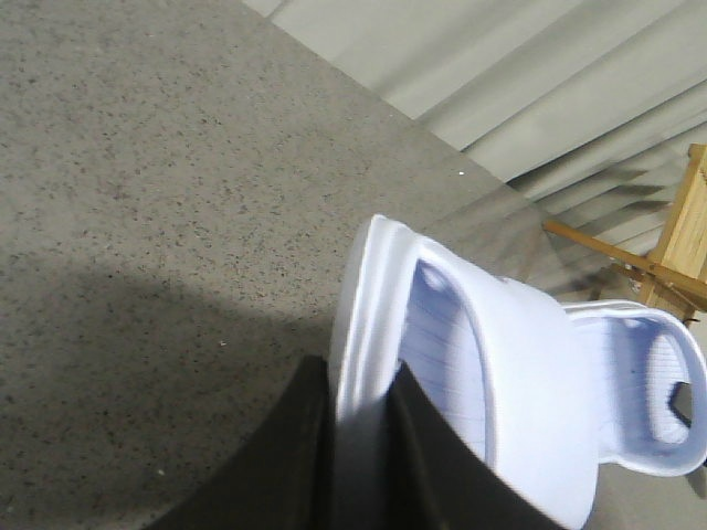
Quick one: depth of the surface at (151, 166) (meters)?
0.319 m

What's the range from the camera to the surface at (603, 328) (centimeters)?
24.8 cm

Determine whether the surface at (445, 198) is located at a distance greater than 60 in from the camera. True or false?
False

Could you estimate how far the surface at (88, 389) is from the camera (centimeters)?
23.7 cm

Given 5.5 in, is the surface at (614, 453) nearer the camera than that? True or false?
False

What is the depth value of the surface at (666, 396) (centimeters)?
24.4 cm

